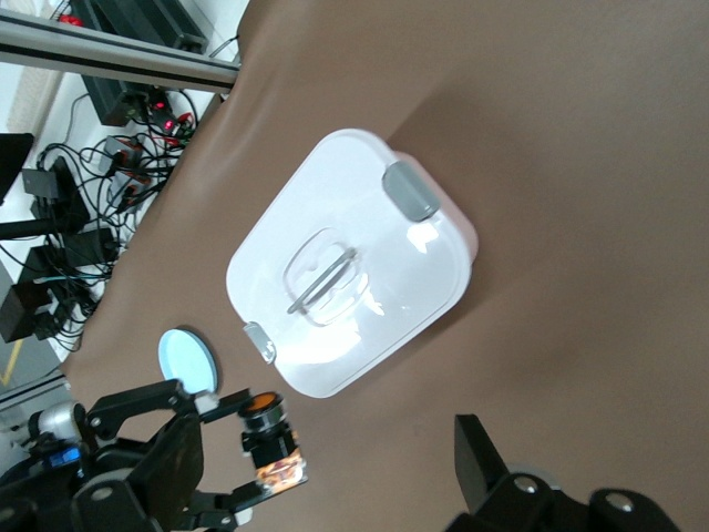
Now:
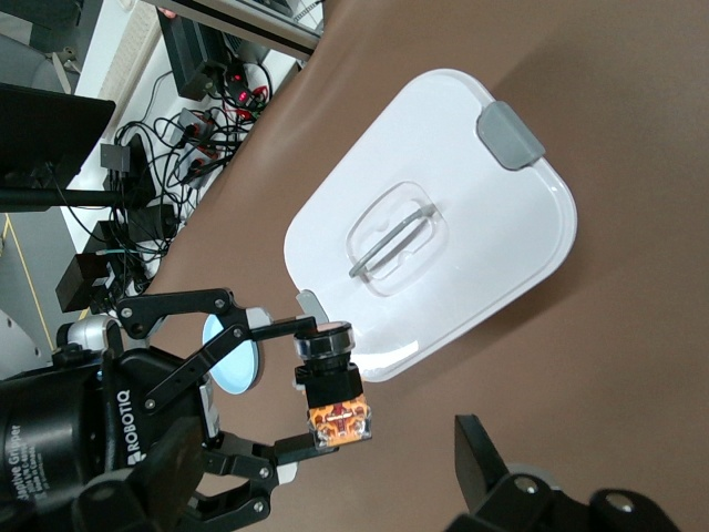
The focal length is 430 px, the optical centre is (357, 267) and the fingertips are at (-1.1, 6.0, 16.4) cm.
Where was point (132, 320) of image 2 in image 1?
[102, 427]
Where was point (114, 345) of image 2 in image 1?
[88, 441]
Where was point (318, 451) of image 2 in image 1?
[266, 497]
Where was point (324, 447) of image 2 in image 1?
[269, 493]
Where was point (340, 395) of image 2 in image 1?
[278, 455]
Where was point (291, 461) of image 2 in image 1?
[247, 507]
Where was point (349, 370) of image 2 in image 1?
[284, 433]
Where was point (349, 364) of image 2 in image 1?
[284, 427]
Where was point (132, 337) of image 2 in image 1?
[104, 439]
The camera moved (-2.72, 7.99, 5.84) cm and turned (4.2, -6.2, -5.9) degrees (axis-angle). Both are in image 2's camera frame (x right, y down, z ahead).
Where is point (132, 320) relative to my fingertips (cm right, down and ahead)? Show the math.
In image 1: (102, 427)
Lens distortion: small
Corrected for the turn = (102, 427) rotated by (-4.2, 6.2, 5.9) degrees = (140, 429)
Parallax in y = 429 - 320 = 109 px
Pixels from centre = 429 - 267 = 162 px
Depth = (focal length * move down - pixels from centre * move ahead) / parallax = (430 * 7.99 - 162 * 5.84) / 109 = (3435.7 - 946.08) / 109 = 2489.62 / 109 = 22.8 cm
Right of the camera = (x - centre x) * depth / focal length = (132 - 357) * 22.8 / 430 = -11.9 cm
Down from the camera = (y - centre y) * depth / focal length = (320 - 267) * 22.8 / 430 = 2.8 cm
From the fingertips = (right, down, depth) - fingertips = (-11.9, 2.8, 22.8) - (-1.1, 6.0, 16.4) = (-10.8, -3.2, 6.4) cm
Would the fingertips close on that exact spot? no
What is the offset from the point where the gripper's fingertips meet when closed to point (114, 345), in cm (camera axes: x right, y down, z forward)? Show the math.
In image 1: (88, 441)
Lens distortion: small
Corrected for the turn = (88, 441) rotated by (-4.2, 6.2, 5.9) degrees = (125, 441)
Parallax in y = 441 - 345 = 96 px
Pixels from centre = 441 - 267 = 174 px
Depth = (focal length * move down - pixels from centre * move ahead) / parallax = (430 * 7.99 - 174 * 5.84) / 96 = (3435.7 - 1016.16) / 96 = 2419.54 / 96 = 25.2 cm
Right of the camera ~ -14.4 cm
Down from the camera ~ 4.6 cm
From the fingertips = (right, down, depth) - fingertips = (-14.4, 4.6, 25.2) - (-1.1, 6.0, 16.4) = (-13.3, -1.4, 8.8) cm
Would the fingertips close on that exact spot? no
